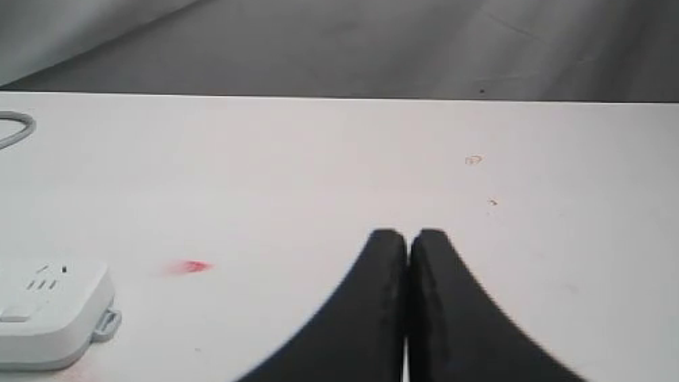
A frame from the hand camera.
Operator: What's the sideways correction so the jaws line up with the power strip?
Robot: 20.1 cm to the left
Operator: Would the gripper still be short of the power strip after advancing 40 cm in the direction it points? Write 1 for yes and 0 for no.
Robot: 0
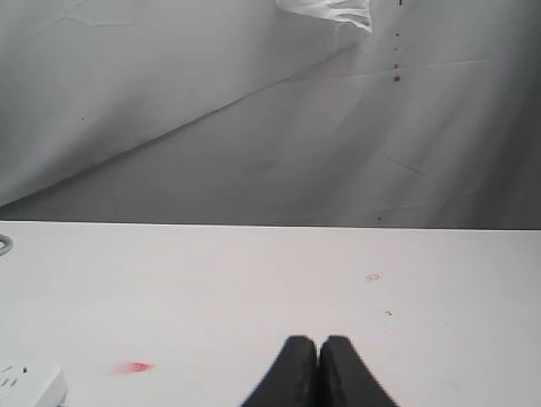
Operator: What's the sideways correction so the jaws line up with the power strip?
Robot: 20.2 cm to the left
